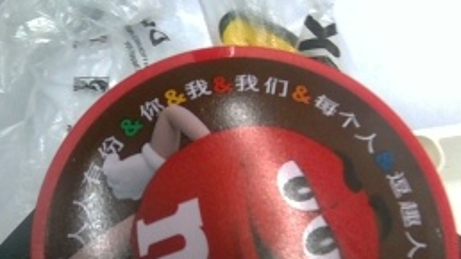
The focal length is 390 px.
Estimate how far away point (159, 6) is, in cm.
22.8
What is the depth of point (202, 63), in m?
0.06
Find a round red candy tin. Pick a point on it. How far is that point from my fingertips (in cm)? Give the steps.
Where the fingertips would meet: pixel (215, 211), depth: about 11.2 cm
Round red candy tin: pixel (245, 250), depth: about 5.0 cm
Ahead = object depth - fingertip depth = 5.0 - 11.2 = -6.2 cm
Right of the fingertips: about -0.1 cm
Down from the fingertips: about 0.1 cm
Straight-line distance = sqrt(ahead^2 + right^2 + down^2) = sqrt((-6.2)^2 + (-0.1)^2 + 0.1^2) = 6.2 cm
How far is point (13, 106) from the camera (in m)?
0.19
